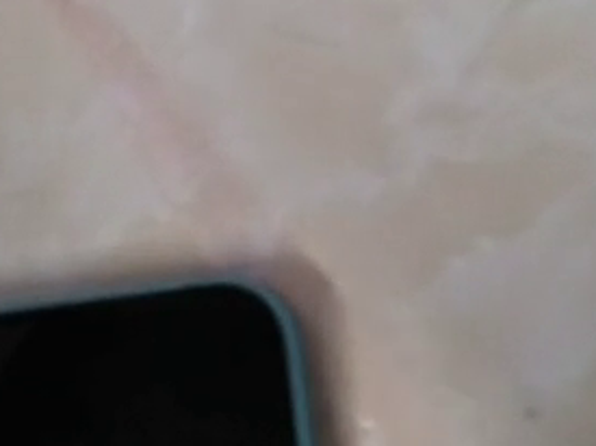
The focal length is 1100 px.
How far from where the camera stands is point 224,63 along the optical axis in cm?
18.2

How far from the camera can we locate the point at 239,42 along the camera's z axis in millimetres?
182

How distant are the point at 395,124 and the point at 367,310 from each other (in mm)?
29

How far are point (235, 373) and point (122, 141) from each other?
46mm

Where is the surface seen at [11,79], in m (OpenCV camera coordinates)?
(-0.051, -0.025, 0.193)

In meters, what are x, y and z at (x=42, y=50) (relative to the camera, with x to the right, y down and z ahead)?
(-0.046, -0.030, 0.192)

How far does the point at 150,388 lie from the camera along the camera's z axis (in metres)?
0.17

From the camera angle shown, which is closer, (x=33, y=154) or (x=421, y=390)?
(x=421, y=390)

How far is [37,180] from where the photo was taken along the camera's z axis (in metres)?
0.19

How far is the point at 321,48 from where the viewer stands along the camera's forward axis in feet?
0.58

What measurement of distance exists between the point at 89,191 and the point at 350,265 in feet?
0.15

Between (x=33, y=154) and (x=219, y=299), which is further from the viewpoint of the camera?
(x=33, y=154)

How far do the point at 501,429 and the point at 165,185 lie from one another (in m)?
0.07

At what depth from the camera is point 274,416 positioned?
16.4cm

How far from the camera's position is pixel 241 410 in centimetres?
16.5

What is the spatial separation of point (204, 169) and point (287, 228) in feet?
0.06

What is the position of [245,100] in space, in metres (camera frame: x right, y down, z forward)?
(-0.009, -0.020, 0.180)

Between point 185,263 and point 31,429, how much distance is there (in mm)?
37

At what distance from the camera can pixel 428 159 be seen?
6.76 inches

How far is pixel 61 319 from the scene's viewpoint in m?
0.18
